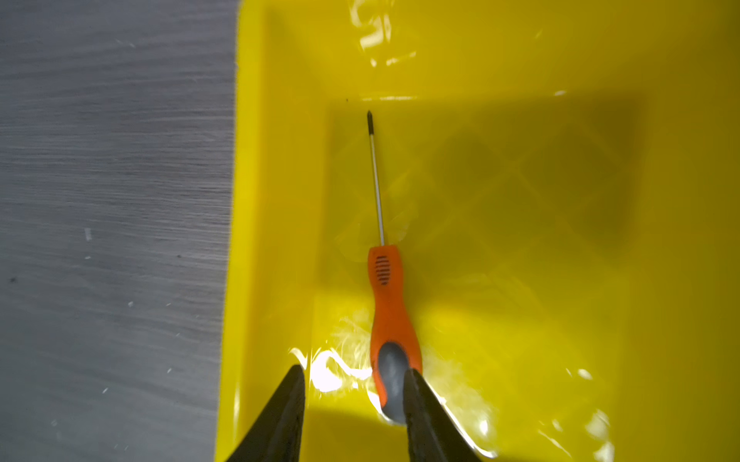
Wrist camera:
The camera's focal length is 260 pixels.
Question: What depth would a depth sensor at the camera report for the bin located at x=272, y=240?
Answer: 10.1 cm or so.

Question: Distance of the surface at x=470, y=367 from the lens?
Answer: Its depth is about 13.9 cm.

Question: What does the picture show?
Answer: It shows an orange-handled screwdriver lying in a yellow bin, with two dark gripper fingers at the bottom edge.

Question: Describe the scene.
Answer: A screwdriver with an orange and dark grey handle lies in a shiny yellow plastic bin, its thin shaft pointing toward the top of the photo. The bin sits on a grey surface with a wood-like grain, visible on the left. Two dark gripper fingers reach in from the bottom edge.

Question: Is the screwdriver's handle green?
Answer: No, the handle is orange with a dark grey end.

